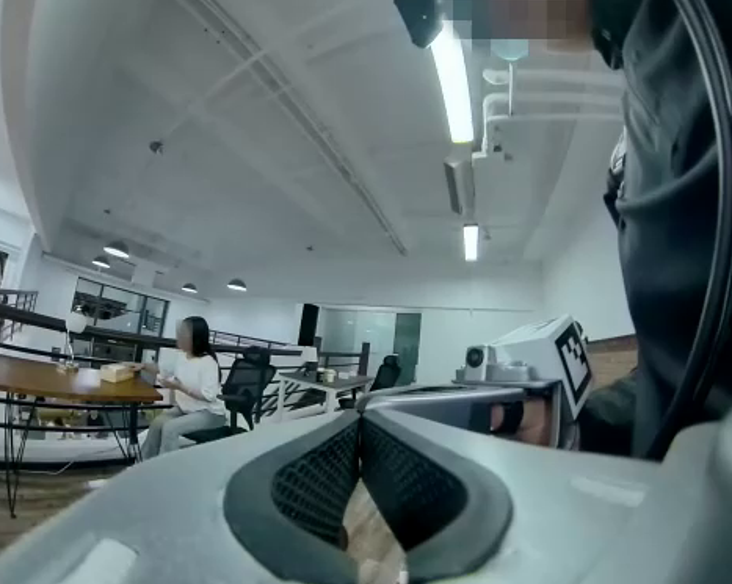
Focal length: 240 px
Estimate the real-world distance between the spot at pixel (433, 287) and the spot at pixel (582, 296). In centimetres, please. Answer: 307cm
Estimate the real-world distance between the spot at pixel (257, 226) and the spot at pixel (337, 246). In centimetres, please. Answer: 201cm
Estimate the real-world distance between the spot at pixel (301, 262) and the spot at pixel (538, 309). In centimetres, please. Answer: 585cm
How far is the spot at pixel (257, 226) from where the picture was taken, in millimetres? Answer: The depth is 5164mm.
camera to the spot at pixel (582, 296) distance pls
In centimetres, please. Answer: Somewhere near 263cm.
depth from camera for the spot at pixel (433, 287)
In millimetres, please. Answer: 5329mm.
